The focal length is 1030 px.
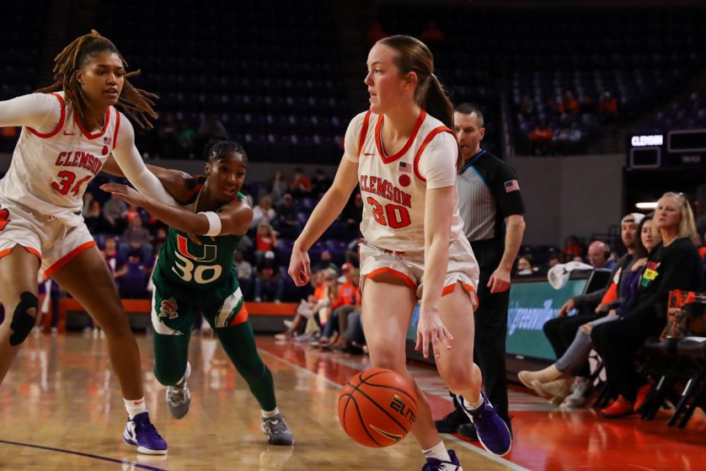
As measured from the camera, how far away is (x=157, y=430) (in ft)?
16.9

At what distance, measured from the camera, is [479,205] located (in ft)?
18.5

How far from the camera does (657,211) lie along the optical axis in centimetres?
674

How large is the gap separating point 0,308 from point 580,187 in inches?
451

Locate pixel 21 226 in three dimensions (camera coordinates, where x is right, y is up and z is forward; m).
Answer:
(-1.42, 0.04, 4.50)

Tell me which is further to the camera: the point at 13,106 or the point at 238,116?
the point at 238,116

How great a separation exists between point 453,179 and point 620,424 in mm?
3443

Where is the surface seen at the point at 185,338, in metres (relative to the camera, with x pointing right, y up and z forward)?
(-0.84, -0.52, 5.28)

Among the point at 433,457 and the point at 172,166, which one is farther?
the point at 172,166

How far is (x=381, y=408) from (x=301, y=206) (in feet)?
52.9

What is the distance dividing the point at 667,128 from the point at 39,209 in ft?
58.4

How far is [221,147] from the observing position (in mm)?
4975

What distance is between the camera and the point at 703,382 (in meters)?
6.18

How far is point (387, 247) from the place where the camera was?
3835 mm

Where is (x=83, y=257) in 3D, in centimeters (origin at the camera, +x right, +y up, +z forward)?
(-119, -10, 463)

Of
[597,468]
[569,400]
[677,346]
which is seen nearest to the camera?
[597,468]

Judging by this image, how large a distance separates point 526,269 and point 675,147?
769 centimetres

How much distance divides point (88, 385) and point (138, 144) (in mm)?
13326

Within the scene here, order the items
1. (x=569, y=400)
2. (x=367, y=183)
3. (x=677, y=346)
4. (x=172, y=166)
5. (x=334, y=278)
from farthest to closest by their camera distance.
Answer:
(x=172, y=166) → (x=334, y=278) → (x=569, y=400) → (x=677, y=346) → (x=367, y=183)

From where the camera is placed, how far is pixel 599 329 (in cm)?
666

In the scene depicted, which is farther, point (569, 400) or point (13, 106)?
point (569, 400)

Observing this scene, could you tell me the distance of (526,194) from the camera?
21550mm

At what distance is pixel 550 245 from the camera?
21.2m
